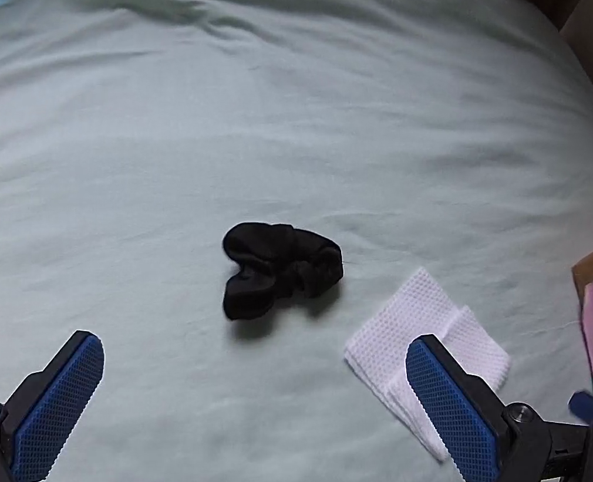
Prompt: Say the depth of point column 280, row 20. Use a full sentence.
Response: In camera coordinates, point column 280, row 20 has a depth of 32.7 cm.

Prompt: Let me check the distance from point column 280, row 20 to point column 420, row 459. Use a full sentence.
Response: A string stretched from point column 280, row 20 to point column 420, row 459 would measure 41.0 cm.

Prompt: point column 467, row 464 or point column 239, row 430 nearer to camera
Use a full sentence.
Response: Looking at point column 467, row 464 and point column 239, row 430, what sits nearer the lens is point column 467, row 464.

Prompt: For this image, determine the depth of point column 389, row 272. Use a full sentence.
Response: From where the picture was taken, point column 389, row 272 is about 25.3 cm away.

Prompt: Compared to point column 420, row 459, how much farther from the lens is point column 198, row 144? Use a full sentence.
Response: The depth of point column 198, row 144 exceeds that of point column 420, row 459 by 5.0 cm.

Prompt: What is the depth value of point column 41, row 239? Use a full sentence.
Response: The z-distance from the camera to point column 41, row 239 is 20.3 cm.

Prompt: How far apart, point to point, are point column 239, row 430 and point column 198, row 144? Use a full sentence.
Response: In the real scene, point column 239, row 430 and point column 198, row 144 are separated by 20.1 cm, point to point.

